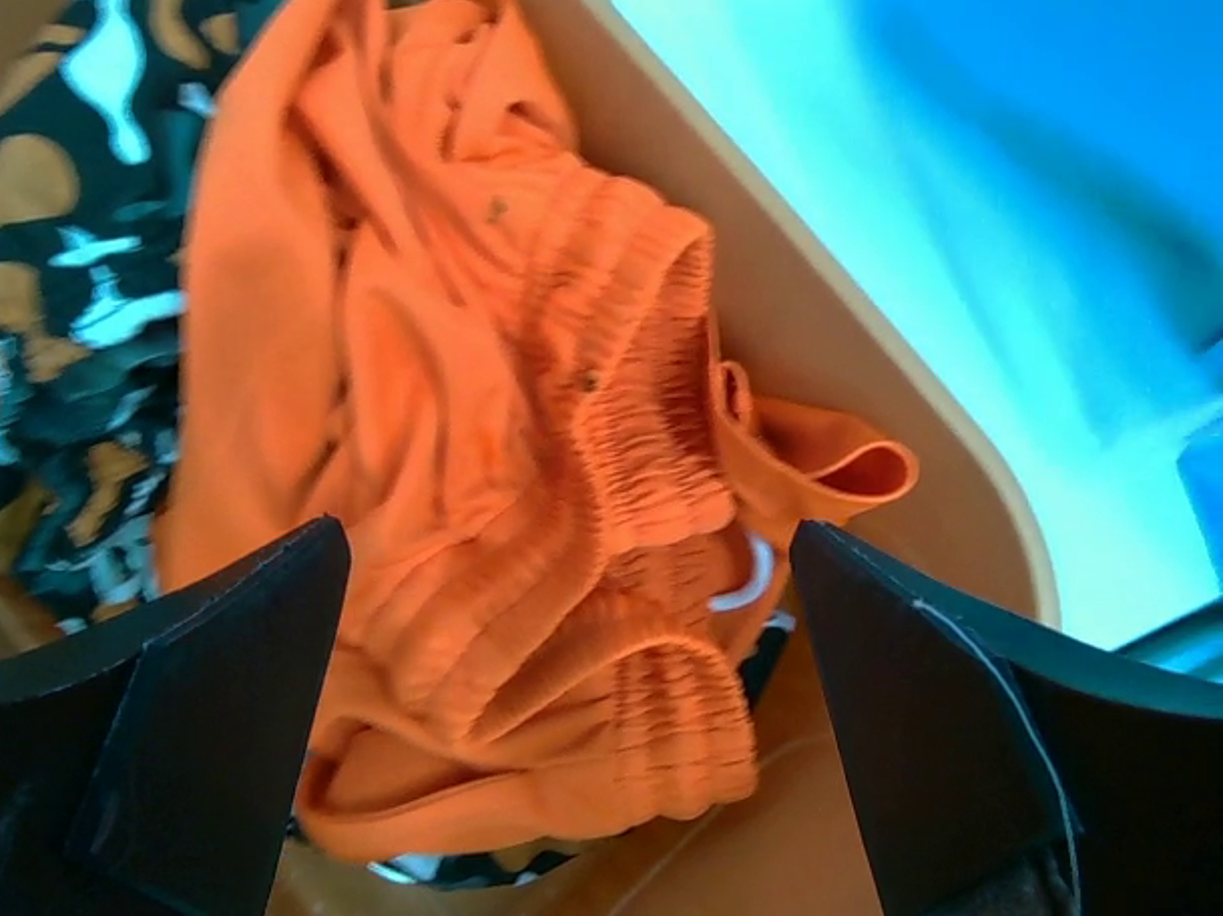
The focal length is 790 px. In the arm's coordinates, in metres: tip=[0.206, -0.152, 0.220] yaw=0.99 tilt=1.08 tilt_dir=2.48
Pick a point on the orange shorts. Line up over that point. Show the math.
Orange shorts: pixel (480, 414)
Going straight down, the gripper lands at: (525, 566)
Gap right in the image ≈ -0.016 m
Gap up in the image ≈ 0.043 m
Image right, in the arm's axes = (cos(yaw), sin(yaw)) = (cos(0.99), sin(0.99)) = (0.549, 0.836)
Image up, in the arm's axes = (-sin(yaw), cos(yaw)) = (-0.836, 0.549)
Move = gap right * image right + gap up * image up = -0.016 * (0.549, 0.836) + 0.043 * (-0.836, 0.549) = (-0.045, 0.010) m
New position = tip + move = (0.206, -0.152) + (-0.045, 0.010) = (0.161, -0.142) m
Distance to move = sqrt((-0.045)^2 + 0.010^2) = 0.046 m
Lined up already (within 0.02 m)? 0.046 >= 0.02, so no
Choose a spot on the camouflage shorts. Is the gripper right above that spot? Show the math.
Camouflage shorts: pixel (59, 294)
Going straight down, the gripper lands at: (525, 566)
Gap right in the image ≈ -0.125 m
Gap up in the image ≈ 0.064 m
Image right, in the arm's axes = (cos(yaw), sin(yaw)) = (cos(0.99), sin(0.99)) = (0.549, 0.836)
Image up, in the arm's axes = (-sin(yaw), cos(yaw)) = (-0.836, 0.549)
Move = gap right * image right + gap up * image up = -0.125 * (0.549, 0.836) + 0.064 * (-0.836, 0.549) = (-0.122, -0.069) m
New position = tip + move = (0.206, -0.152) + (-0.122, -0.069) = (0.084, -0.221) m
Distance to move = sqrt((-0.122)^2 + (-0.069)^2) = 0.140 m
Lined up (within 0.02 m)? 0.140 >= 0.02, so no
